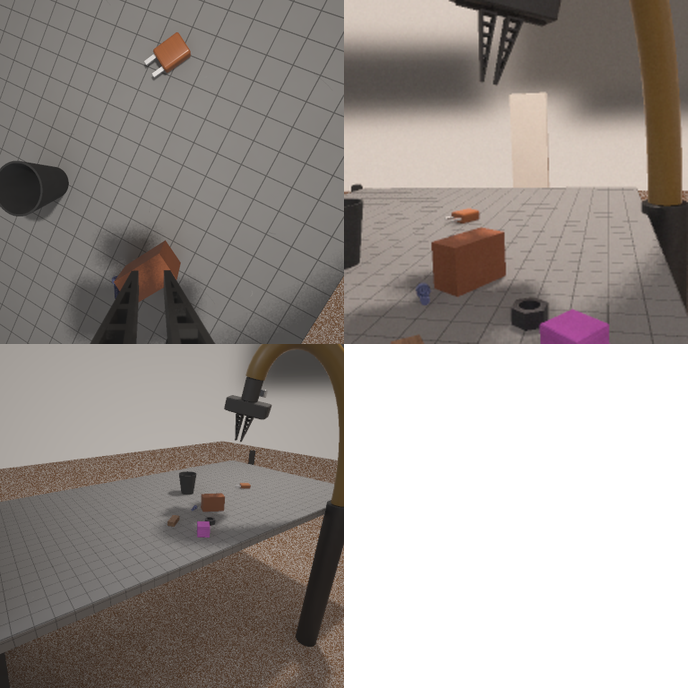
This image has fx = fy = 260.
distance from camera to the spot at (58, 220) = 0.421 m
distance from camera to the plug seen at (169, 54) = 0.363 m
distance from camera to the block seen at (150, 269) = 0.347 m
